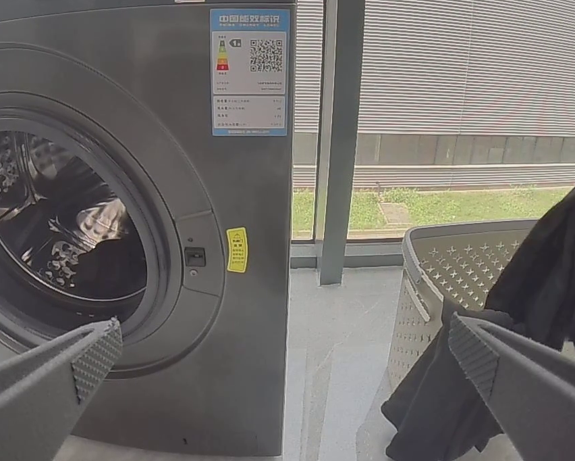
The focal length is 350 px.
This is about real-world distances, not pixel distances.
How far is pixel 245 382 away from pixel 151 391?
0.144 meters

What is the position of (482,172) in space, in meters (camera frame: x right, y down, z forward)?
(0.624, -0.161, 1.027)

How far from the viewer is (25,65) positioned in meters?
0.257

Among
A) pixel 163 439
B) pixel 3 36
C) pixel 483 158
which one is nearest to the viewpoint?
pixel 3 36

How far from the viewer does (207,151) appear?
1.002 ft

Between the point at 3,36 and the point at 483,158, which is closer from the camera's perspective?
the point at 3,36

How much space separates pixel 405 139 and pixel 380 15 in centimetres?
35.6

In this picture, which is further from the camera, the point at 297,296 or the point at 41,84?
the point at 297,296

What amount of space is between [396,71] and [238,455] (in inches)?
37.08

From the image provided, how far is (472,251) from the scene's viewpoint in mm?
687

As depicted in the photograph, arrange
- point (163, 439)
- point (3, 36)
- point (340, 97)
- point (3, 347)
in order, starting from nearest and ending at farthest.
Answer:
point (3, 36) → point (3, 347) → point (163, 439) → point (340, 97)

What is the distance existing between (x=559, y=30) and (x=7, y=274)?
4.805 feet

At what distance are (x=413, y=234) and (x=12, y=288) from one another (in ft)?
2.205

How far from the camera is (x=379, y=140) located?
95.5 centimetres

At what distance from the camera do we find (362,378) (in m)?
0.775

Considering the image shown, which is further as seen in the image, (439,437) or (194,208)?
(439,437)

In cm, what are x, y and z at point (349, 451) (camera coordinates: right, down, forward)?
(11.5, 41.9, 62.6)

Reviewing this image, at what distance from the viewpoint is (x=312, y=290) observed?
3.390 feet

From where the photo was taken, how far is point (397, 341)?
0.699m

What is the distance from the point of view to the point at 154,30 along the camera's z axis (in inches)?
9.64

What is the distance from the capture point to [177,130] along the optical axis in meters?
0.293

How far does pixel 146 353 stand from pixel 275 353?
173 mm

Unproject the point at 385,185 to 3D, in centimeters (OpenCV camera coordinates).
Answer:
(29.3, -12.8, 102.5)
